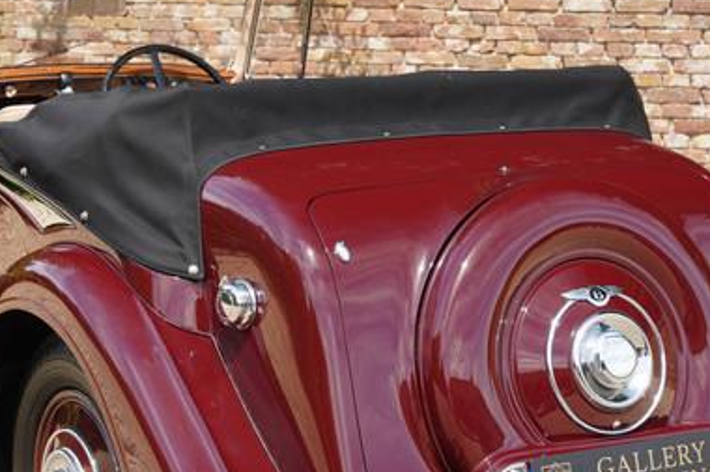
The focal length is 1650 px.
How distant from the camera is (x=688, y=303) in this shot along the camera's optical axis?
3.65m

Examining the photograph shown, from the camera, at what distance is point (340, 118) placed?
3896 mm

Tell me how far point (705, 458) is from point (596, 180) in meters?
0.65

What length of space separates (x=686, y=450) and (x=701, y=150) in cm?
400

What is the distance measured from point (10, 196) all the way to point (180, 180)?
0.73 meters

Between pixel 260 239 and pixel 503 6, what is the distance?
430cm

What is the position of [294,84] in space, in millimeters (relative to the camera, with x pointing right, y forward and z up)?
(-142, 3854, 353)

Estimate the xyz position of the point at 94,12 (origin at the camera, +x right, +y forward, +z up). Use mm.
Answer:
(-815, 5152, 701)

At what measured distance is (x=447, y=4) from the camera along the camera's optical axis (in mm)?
7673

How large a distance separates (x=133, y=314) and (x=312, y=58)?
14.6 feet

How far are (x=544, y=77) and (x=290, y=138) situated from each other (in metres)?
0.75

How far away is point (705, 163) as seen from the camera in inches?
290

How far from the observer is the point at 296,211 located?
11.5 feet

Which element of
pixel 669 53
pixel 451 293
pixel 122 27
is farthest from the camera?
pixel 669 53

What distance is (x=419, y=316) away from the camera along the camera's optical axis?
11.2 feet

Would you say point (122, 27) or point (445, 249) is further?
point (122, 27)

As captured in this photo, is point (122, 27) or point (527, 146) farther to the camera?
point (122, 27)

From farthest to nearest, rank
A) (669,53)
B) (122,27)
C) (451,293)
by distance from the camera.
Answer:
(669,53)
(122,27)
(451,293)

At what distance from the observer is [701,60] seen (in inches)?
288

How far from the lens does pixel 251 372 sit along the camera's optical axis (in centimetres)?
351

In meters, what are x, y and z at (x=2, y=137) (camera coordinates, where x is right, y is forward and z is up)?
(-0.88, 4.10, 0.25)

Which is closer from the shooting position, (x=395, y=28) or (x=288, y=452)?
(x=288, y=452)

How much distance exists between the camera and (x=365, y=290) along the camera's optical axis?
3418 mm
